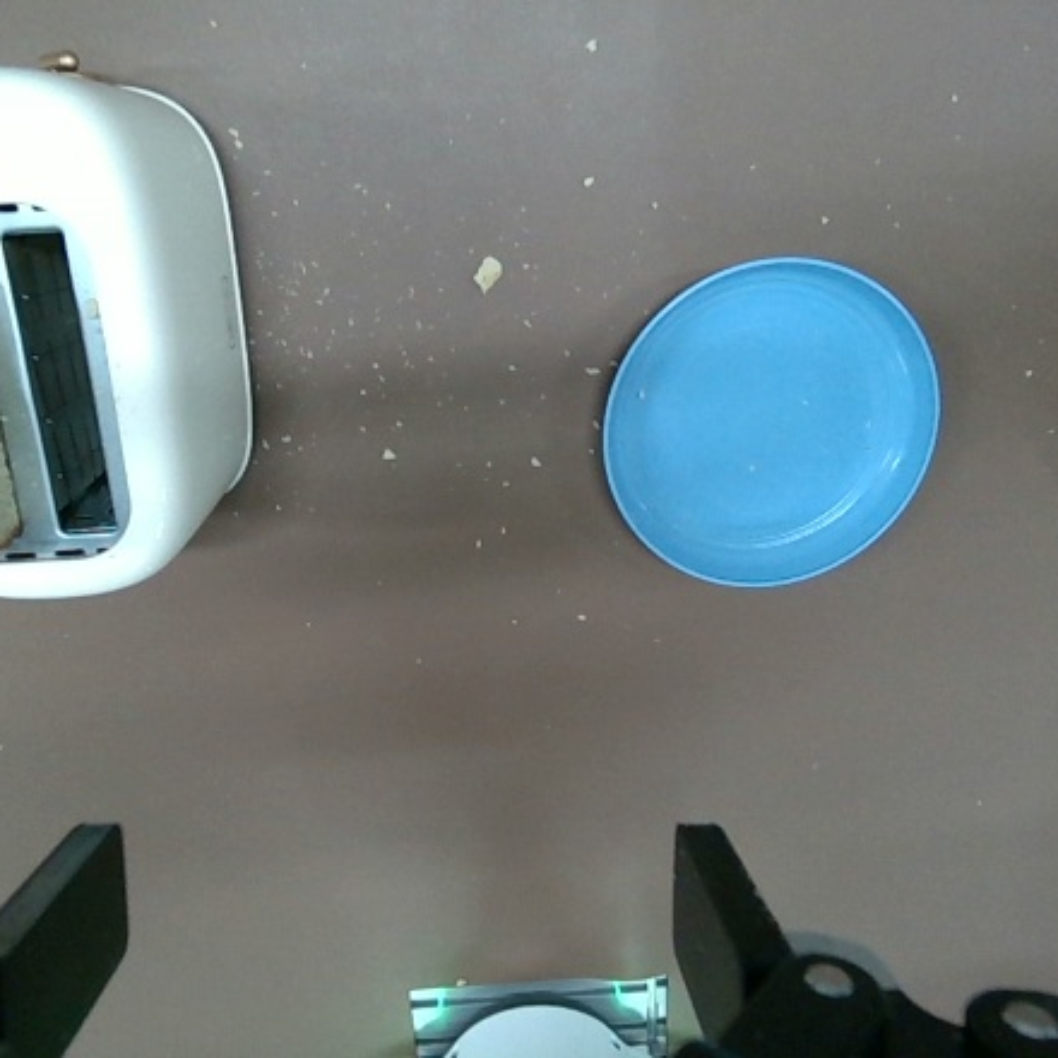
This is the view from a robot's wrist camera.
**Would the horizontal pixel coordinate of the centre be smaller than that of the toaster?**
no

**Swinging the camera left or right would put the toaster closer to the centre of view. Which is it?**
left

